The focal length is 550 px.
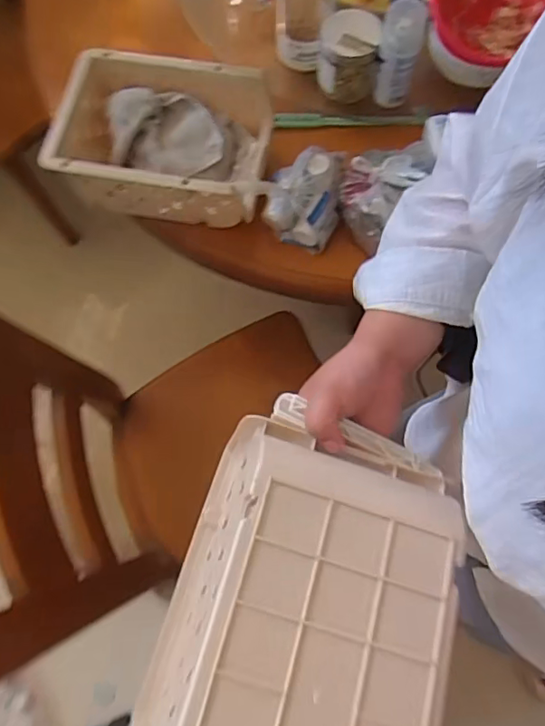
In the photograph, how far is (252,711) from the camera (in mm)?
317

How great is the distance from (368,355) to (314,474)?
11.4 cm

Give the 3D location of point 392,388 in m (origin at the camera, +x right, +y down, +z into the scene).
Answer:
(0.099, 0.021, 0.455)

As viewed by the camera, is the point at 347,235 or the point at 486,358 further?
the point at 347,235

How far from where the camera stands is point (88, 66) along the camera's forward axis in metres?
0.727

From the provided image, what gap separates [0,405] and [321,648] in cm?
62.1

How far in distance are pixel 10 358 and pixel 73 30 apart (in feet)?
2.126

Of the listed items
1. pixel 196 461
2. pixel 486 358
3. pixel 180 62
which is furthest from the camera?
pixel 196 461

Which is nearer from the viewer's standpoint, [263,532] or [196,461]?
[263,532]

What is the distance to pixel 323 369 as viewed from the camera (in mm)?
454

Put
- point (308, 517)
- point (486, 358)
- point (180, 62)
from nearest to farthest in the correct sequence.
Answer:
point (486, 358), point (308, 517), point (180, 62)

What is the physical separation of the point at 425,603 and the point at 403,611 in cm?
1.6

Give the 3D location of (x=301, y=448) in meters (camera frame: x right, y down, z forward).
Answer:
(0.022, 0.065, 0.414)

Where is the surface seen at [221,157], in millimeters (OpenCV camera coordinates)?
(-70, -281, 752)

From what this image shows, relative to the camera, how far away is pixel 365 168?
2.342 feet

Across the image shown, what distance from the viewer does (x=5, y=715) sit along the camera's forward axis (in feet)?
2.979

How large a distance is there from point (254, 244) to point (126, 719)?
31.96 inches

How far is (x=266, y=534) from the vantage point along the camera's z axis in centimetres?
35.5

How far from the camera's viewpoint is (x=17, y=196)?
6.125 feet

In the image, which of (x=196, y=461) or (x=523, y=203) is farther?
(x=196, y=461)

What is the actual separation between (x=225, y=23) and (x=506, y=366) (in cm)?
86.7

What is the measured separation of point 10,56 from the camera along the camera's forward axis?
132.4 cm

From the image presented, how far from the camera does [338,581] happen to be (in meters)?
0.353
